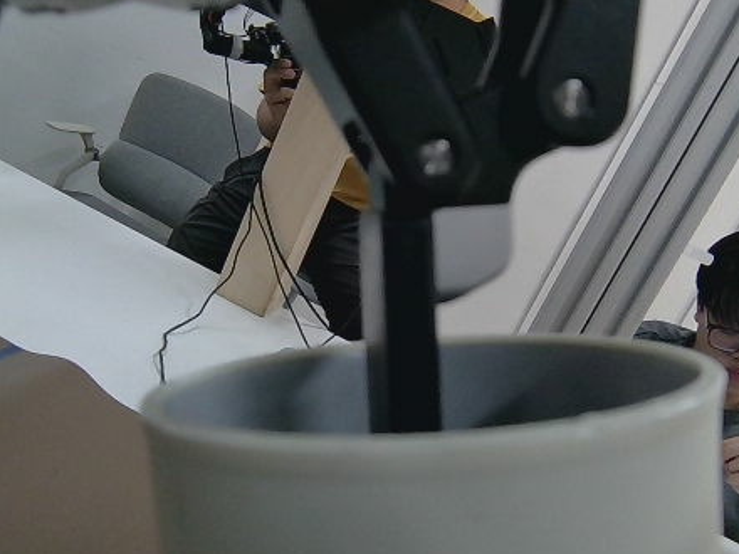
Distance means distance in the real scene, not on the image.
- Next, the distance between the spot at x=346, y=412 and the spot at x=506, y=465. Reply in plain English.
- The distance is about 8.3 centimetres.
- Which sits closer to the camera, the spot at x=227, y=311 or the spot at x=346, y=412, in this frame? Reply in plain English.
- Closer: the spot at x=346, y=412
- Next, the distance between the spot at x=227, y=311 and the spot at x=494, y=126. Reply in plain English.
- They're about 113.4 centimetres apart.
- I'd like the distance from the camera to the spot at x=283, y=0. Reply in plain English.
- That's 11.0 centimetres.
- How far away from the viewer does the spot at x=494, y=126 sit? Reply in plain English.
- Somewhere near 11.8 centimetres.
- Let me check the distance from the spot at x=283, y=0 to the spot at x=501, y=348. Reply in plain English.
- About 9.2 centimetres apart.
